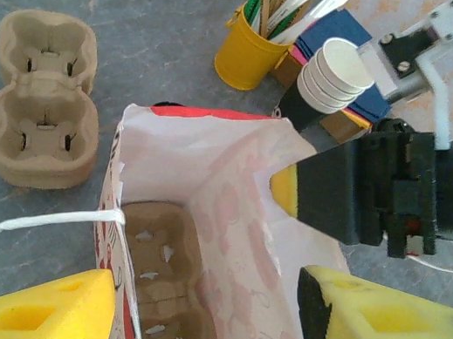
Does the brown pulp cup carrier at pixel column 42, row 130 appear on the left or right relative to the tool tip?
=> Left.
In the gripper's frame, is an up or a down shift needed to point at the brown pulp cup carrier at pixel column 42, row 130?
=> Down.
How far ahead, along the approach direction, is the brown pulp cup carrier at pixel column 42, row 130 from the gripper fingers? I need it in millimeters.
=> Approx. 296 millimeters.
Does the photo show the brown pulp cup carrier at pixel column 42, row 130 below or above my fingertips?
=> Above.
